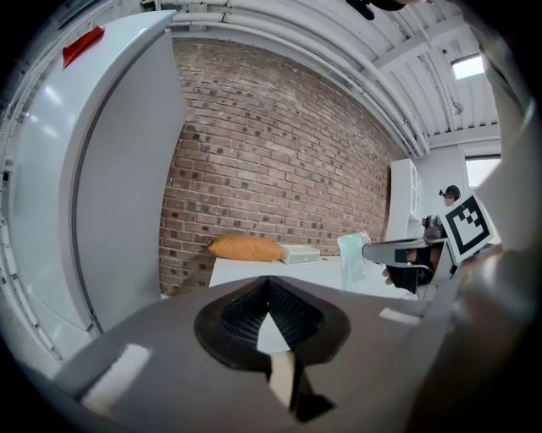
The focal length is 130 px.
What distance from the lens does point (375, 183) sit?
4.028 ft

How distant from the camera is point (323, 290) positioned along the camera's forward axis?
0.252 feet

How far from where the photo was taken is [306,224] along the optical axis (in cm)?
92.1

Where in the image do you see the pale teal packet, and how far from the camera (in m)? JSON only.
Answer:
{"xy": [351, 261], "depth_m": 0.186}

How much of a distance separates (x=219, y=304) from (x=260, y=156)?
0.829 m

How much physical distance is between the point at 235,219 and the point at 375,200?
1.533 m

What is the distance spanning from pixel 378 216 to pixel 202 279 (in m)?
1.871

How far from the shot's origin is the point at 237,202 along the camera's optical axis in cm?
75.0

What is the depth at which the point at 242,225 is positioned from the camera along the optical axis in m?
0.770

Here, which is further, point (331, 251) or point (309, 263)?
point (331, 251)

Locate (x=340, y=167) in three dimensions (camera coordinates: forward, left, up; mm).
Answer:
(1005, -617, 427)

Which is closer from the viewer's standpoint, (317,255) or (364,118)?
(317,255)

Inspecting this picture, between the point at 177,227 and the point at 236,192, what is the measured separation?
405 mm

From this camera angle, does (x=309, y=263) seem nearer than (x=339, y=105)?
Yes

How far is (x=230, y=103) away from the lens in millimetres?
677

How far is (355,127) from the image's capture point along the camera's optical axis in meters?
1.077

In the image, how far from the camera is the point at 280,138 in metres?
0.808

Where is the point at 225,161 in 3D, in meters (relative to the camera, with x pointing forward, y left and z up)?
(0.707, 0.260, 0.319)
